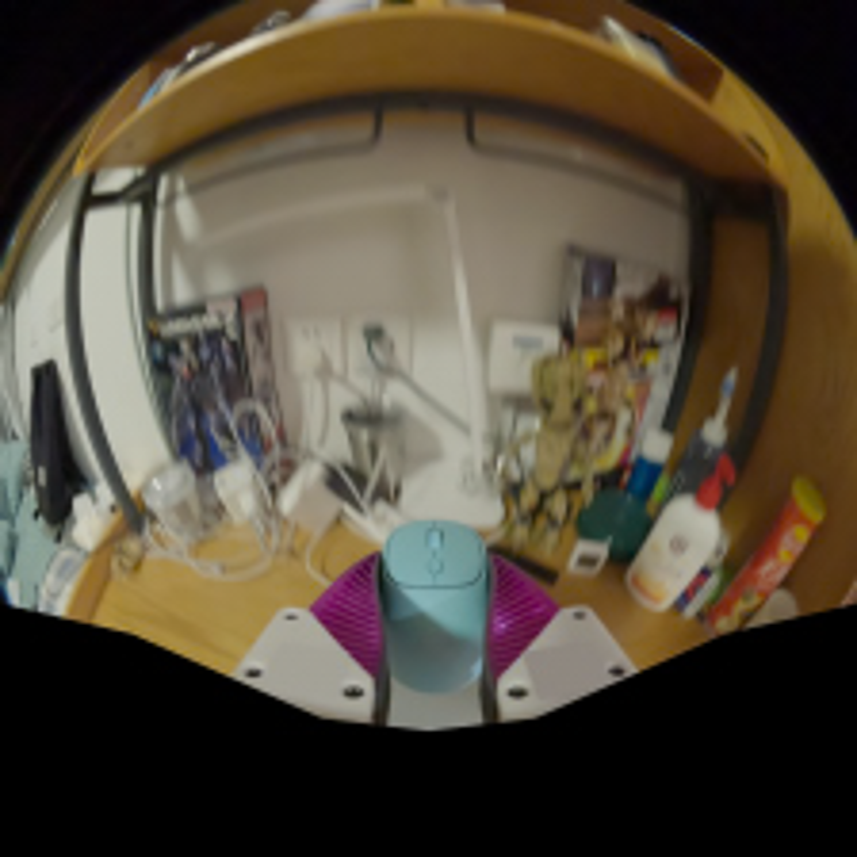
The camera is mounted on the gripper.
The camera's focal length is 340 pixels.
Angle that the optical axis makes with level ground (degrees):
29
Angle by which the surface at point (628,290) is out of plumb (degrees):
0
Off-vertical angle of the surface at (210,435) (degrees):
1
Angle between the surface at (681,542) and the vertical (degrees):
2
